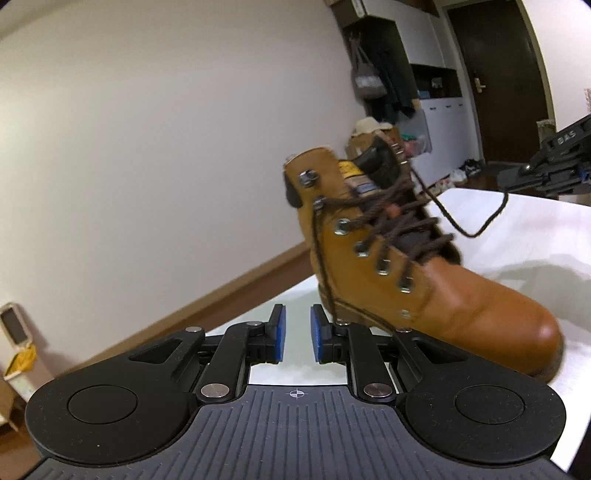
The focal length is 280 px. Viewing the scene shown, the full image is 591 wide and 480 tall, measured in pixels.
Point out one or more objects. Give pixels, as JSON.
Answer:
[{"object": "white desk", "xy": [536, 236]}]

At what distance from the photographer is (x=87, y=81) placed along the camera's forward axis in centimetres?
111.3

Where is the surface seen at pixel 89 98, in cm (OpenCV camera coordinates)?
(-124.5, -85.4, 115.5)

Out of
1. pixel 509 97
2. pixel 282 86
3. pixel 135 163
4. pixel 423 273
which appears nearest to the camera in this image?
pixel 423 273

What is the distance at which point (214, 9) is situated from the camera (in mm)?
1392

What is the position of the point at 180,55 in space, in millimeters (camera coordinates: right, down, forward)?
(-746, -1203, 1393)

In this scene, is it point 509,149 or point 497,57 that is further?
point 509,149

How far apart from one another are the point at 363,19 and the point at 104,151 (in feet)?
7.264

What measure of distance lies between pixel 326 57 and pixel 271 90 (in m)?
0.664

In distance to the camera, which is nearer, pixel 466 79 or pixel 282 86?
pixel 282 86

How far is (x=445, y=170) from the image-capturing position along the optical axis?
2488 millimetres

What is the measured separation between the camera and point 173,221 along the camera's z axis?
1.614 metres

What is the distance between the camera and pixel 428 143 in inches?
88.14

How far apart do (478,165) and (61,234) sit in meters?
4.007

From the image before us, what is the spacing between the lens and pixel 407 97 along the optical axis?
83.77 inches

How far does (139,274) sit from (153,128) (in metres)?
0.912

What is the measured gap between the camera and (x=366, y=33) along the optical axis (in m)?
2.000

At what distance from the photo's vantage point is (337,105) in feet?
6.899
